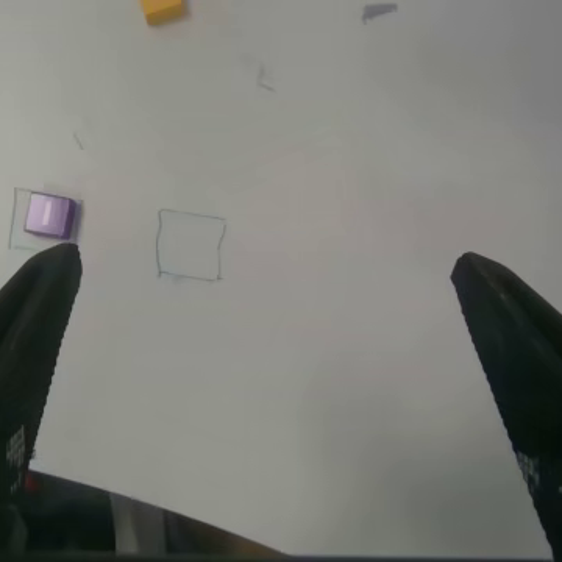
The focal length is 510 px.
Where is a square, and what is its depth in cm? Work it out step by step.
Position in the image: (191, 233)
Edges: (156, 241), (218, 248)
Size in the image = sqrt((218 - 156)^2 + (248 - 241)^2) = 62 px
Actual size ≈ 4.7 cm
Distance from the camera = focal length * actual size / size in the image = 510 * 4.7 / 62 = 38.7 cm
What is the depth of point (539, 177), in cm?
38.5
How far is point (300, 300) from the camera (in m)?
0.380
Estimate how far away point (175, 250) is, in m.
0.381
